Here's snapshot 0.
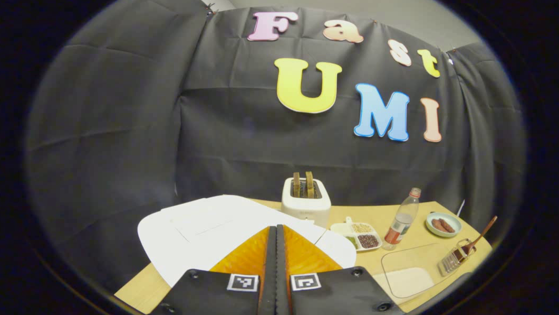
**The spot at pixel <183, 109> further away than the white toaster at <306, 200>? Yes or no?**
Yes

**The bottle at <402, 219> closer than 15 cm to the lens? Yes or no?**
No

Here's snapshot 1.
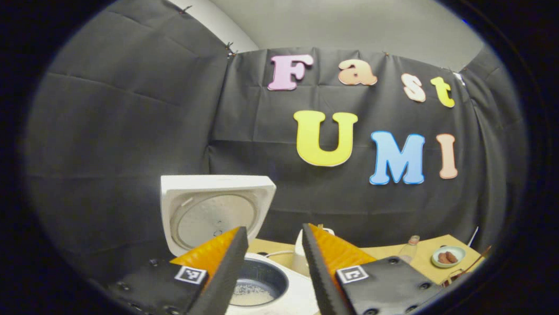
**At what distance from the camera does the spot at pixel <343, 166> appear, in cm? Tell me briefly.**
That's 80.6 cm.

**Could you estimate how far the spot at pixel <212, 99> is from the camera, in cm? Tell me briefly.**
Close to 100.7 cm.

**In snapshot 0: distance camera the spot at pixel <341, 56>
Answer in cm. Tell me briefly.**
Somewhere near 69.5 cm.

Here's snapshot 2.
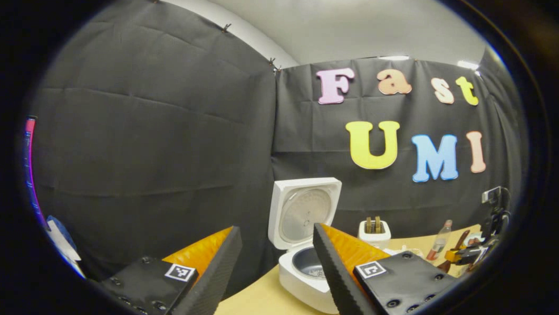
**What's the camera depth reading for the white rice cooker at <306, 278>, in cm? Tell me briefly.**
Somewhere near 33.7 cm.

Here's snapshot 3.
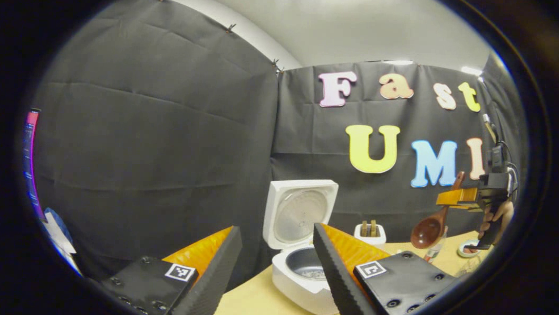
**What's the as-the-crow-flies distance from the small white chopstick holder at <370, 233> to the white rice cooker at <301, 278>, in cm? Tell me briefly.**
Roughly 39.5 cm.

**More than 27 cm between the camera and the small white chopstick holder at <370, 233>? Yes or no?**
Yes

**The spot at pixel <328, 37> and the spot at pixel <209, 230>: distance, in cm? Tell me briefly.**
roughly 312.9 cm

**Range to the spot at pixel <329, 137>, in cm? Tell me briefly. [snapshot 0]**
Roughly 76.9 cm.

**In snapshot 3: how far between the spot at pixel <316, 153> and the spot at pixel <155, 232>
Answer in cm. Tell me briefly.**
I'd say 102.4 cm.

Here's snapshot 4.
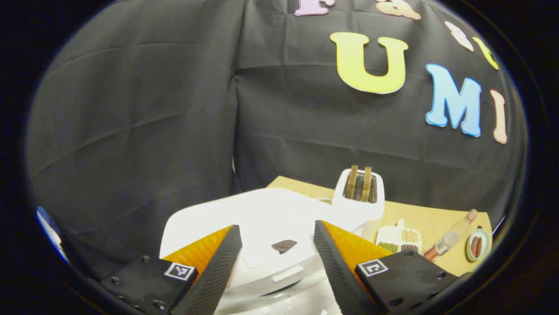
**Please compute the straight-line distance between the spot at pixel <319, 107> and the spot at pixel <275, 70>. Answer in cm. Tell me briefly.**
Roughly 30.3 cm.

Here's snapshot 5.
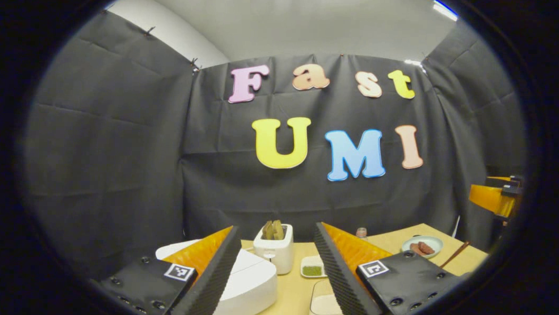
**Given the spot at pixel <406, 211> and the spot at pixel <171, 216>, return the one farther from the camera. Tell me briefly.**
It's the spot at pixel <171, 216>.

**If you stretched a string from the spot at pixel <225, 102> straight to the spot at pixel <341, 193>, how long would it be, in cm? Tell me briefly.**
Close to 98.8 cm.

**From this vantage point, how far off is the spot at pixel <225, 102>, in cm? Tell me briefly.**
That's 107.0 cm.

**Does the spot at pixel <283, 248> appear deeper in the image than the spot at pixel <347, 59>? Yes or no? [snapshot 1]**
No

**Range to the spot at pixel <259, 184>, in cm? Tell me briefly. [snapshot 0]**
82.6 cm, roughly.

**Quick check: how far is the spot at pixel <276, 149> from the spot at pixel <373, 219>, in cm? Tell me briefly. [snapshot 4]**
My estimate is 61.3 cm.

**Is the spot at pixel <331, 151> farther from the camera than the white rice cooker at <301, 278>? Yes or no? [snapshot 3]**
Yes

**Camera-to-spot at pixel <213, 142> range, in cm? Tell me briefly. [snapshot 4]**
About 82.1 cm from the camera.

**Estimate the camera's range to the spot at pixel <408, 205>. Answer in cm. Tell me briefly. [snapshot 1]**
It's roughly 68.2 cm from the lens.

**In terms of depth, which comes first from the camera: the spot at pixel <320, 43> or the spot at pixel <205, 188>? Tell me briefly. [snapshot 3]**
The spot at pixel <205, 188>.

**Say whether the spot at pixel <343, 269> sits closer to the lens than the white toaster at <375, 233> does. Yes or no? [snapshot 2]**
Yes

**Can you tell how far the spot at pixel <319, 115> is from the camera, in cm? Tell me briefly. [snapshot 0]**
It's roughly 75.6 cm from the lens.

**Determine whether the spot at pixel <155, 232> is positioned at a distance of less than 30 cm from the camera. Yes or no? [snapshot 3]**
No

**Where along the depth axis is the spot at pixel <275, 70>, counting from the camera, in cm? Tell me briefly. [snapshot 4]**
I'd say 70.7 cm.

